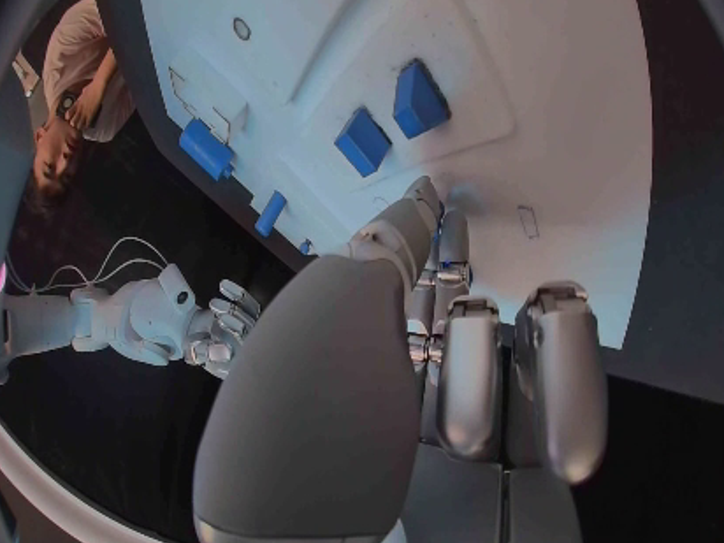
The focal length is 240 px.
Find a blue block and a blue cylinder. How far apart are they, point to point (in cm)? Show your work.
Blue block: at (362, 141), depth ~ 9.7 cm
Blue cylinder: at (269, 215), depth ~ 21.3 cm
Gap in the image plane ~ 9.7 cm
Depth gap = 21.3 - 9.7 = 11.6 cm
Distance = sqrt(gap in the image plane**2 + depth gap**2) = sqrt(9.7**2 + 11.6**2) = 15.1 cm
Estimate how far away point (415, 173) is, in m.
0.124
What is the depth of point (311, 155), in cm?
16.0
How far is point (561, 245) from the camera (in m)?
0.101
